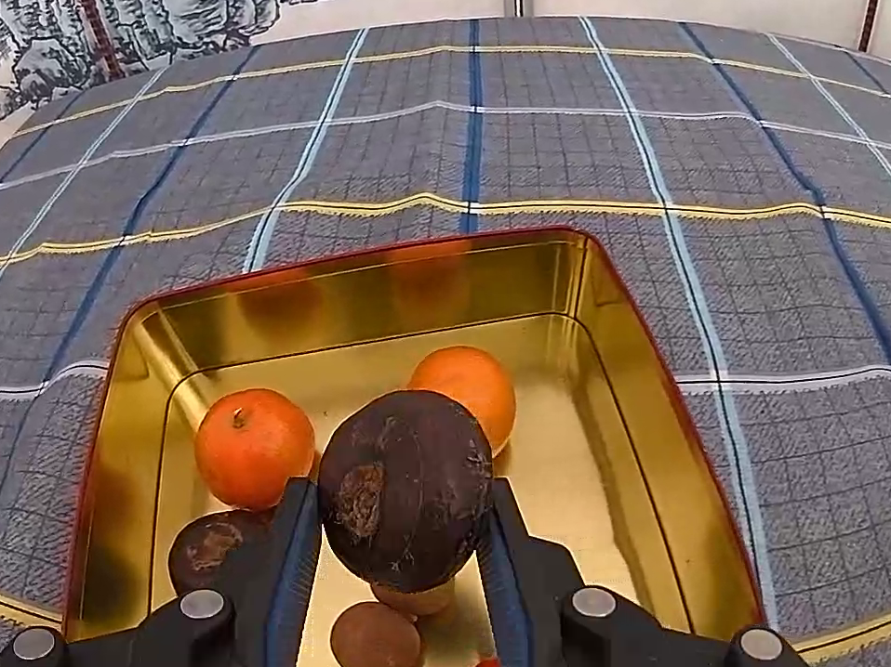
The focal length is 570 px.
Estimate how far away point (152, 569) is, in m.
0.178
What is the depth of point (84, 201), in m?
0.350
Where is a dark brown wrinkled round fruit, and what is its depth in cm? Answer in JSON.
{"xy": [405, 470], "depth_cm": 10.1}
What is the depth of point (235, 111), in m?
0.394
